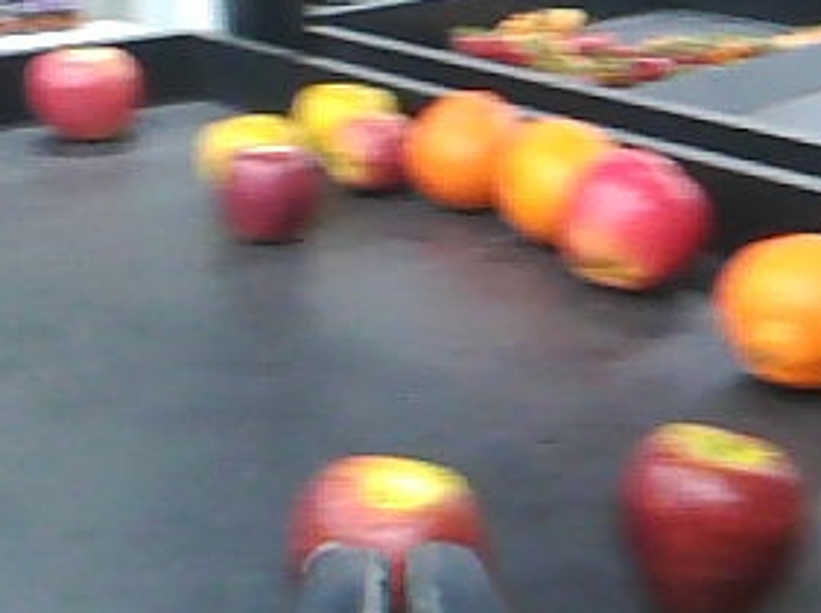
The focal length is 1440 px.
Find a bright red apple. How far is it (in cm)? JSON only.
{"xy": [635, 229], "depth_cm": 96.0}
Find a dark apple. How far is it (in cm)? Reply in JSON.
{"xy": [270, 191], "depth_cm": 106.2}
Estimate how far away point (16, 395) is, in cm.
82.5
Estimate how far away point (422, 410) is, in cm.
81.5
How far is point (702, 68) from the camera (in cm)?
144.3
